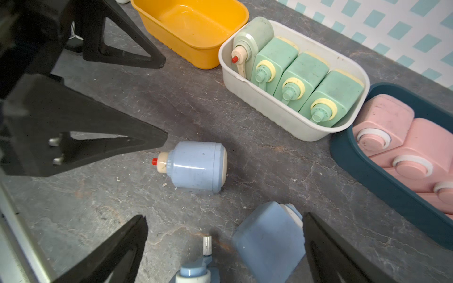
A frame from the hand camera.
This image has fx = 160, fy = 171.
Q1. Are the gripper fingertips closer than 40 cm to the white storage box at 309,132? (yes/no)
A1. Yes

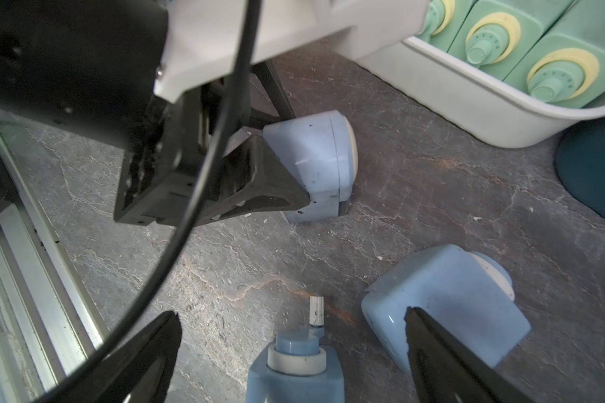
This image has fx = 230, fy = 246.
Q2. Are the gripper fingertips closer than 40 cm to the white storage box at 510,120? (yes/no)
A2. Yes

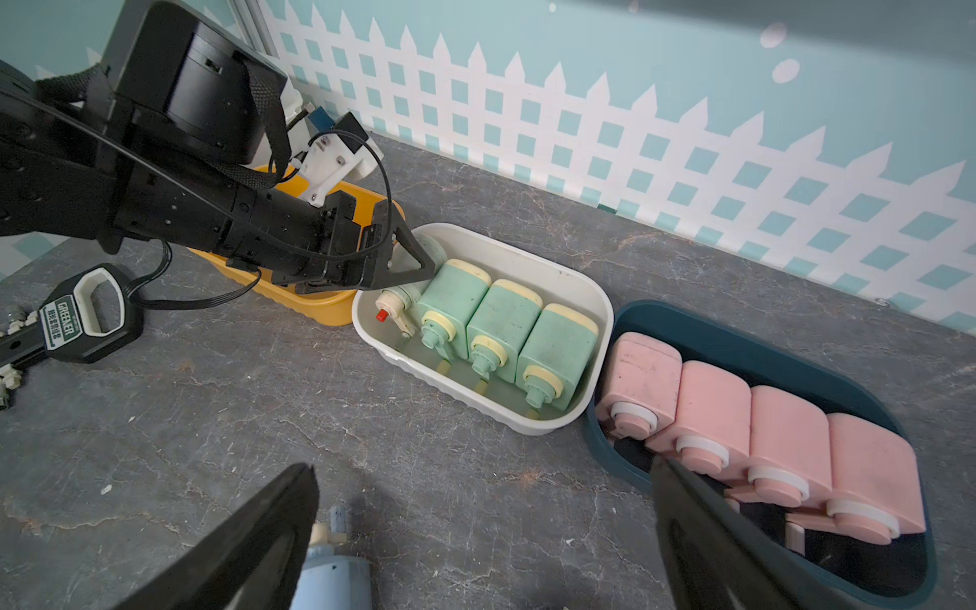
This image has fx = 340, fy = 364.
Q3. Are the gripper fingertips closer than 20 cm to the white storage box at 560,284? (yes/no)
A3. No

